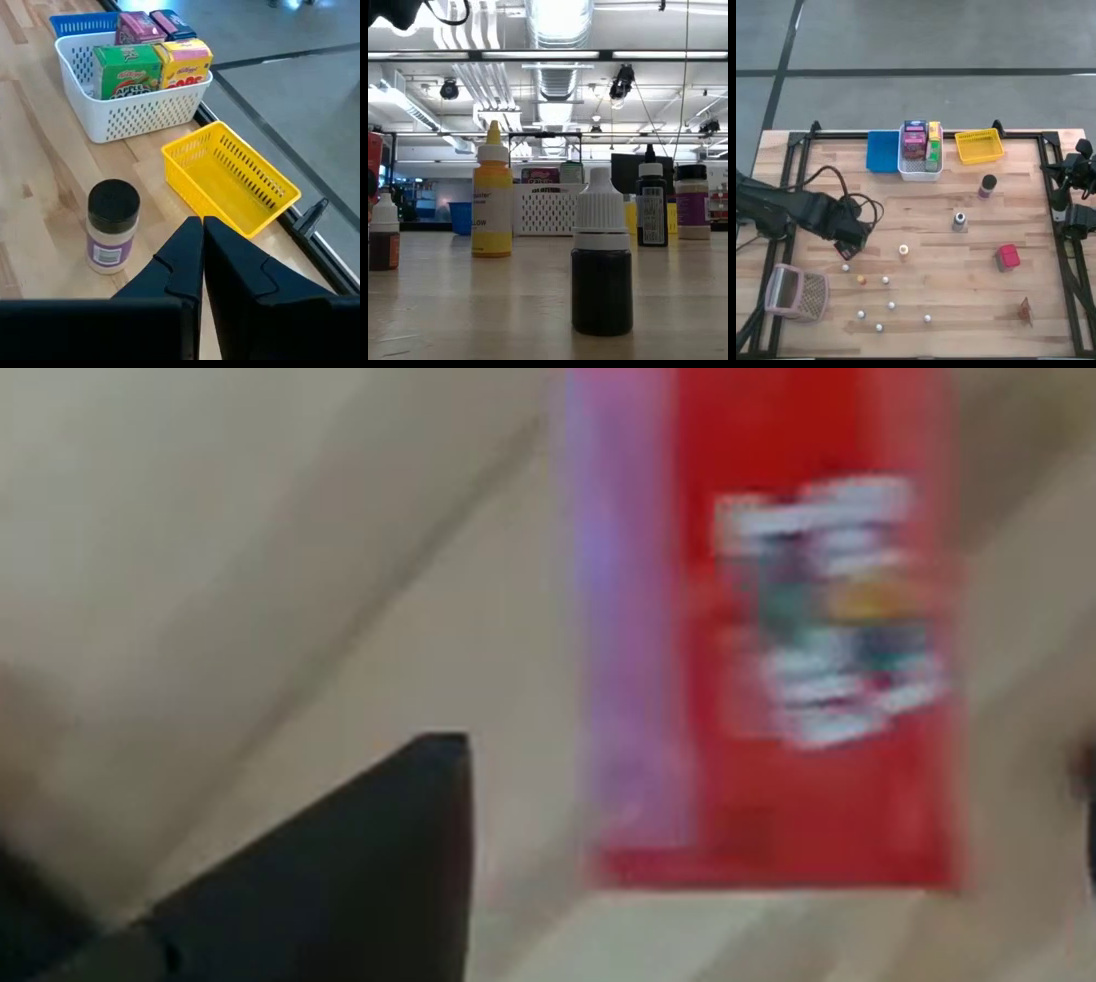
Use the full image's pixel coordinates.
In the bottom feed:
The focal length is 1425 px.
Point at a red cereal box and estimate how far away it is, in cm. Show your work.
Location: (751, 562)
Opposite edges: (575, 575), (948, 564)
Apparent span = sqrt((948 - 575)^2 + (575 - 564)^2) = 373 px
Physical span ≈ 3.8 cm
Distance from the camera = focal length * physical span / apparent span = 1425 * 3.8 / 373 = 14.5 cm
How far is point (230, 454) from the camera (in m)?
0.28
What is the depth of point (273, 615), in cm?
29.0
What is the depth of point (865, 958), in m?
0.28
